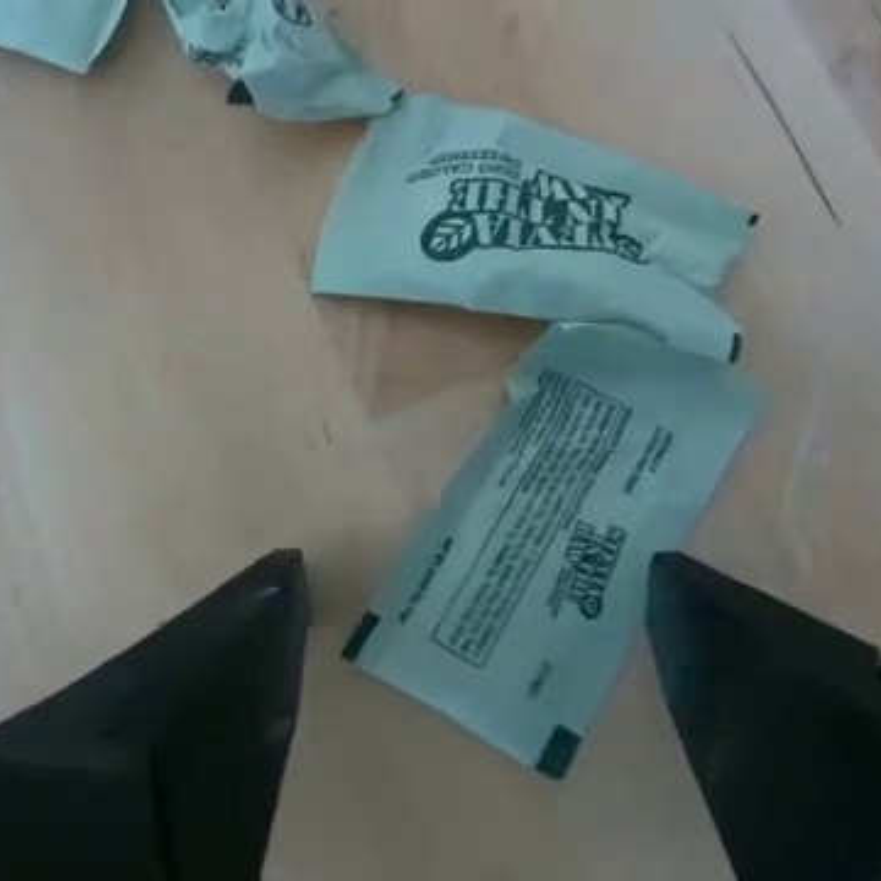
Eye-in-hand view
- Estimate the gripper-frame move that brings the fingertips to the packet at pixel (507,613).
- 0.3 cm to the right, 0.1 cm down and 0.4 cm back.
